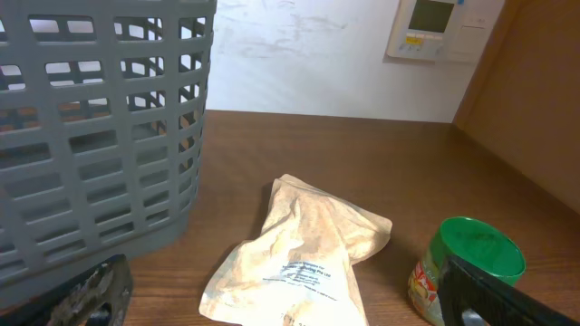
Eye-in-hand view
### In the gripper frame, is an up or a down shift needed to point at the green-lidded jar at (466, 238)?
down

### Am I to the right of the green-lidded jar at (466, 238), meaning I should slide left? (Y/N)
N

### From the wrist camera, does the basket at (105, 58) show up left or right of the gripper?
left

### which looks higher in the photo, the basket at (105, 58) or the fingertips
the basket at (105, 58)

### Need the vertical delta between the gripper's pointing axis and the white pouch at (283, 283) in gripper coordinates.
down 0.128 m

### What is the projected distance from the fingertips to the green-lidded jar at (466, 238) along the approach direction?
0.129 m

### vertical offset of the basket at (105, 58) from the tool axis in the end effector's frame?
up 0.056 m

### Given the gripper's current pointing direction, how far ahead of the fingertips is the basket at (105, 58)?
0.101 m

